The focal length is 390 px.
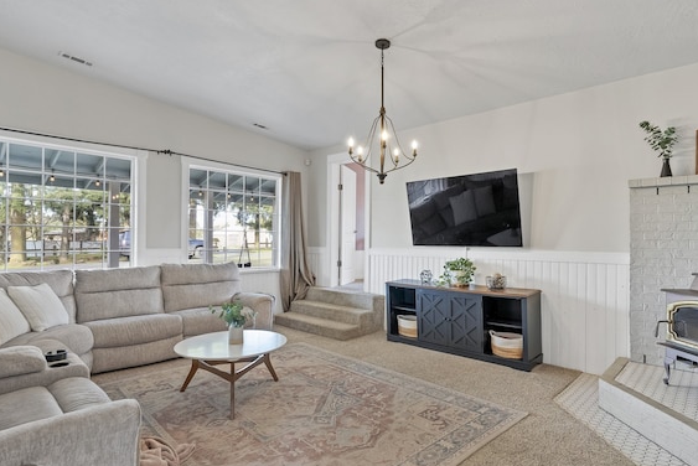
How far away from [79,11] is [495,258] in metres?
4.43

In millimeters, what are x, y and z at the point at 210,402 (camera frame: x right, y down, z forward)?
(-1039, 1275, 2957)

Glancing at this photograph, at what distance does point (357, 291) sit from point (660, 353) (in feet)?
11.6

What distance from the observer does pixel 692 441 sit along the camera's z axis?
6.48 feet

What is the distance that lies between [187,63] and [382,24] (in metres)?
2.11

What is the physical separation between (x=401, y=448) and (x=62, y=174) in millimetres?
4541

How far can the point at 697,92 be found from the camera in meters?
3.01

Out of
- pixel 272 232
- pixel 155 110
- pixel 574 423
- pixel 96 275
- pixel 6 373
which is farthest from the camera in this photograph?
pixel 272 232

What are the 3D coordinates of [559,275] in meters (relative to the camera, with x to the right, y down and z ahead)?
(2.07, 0.42, 3.72)

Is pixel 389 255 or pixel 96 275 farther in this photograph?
pixel 389 255

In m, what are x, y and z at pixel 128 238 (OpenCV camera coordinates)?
(-2.65, 0.07, 4.83)

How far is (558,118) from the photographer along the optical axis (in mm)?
3764

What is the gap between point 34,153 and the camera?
4.28 m

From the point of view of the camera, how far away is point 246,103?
4.81 meters

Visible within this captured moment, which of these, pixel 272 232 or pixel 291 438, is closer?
pixel 291 438

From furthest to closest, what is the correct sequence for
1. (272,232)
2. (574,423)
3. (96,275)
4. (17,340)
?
(272,232) > (96,275) > (17,340) > (574,423)

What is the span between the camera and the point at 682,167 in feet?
9.99

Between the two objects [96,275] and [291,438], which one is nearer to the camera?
[291,438]

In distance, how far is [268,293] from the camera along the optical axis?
5913mm

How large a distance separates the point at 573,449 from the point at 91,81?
5600 millimetres

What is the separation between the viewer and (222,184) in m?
5.64

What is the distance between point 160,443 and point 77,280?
8.38 ft

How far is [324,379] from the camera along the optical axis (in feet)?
11.1
